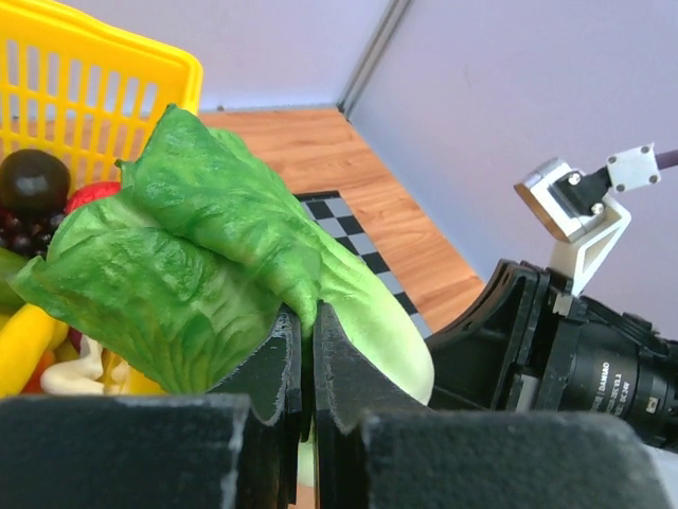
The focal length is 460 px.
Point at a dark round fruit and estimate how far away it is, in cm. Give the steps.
Pixel: (32, 175)
Opposite edges: (33, 150), (33, 216)
Size in the image = 216 - 150 = 66 px
True size: about 6.3 cm
Depth = focal length * true size / size in the image = 460 * 6.3 / 66 = 43.9 cm
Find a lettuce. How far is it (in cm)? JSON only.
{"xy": [172, 269], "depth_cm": 13.8}
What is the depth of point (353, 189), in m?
0.803
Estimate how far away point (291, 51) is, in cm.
79.8
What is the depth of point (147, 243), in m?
0.140
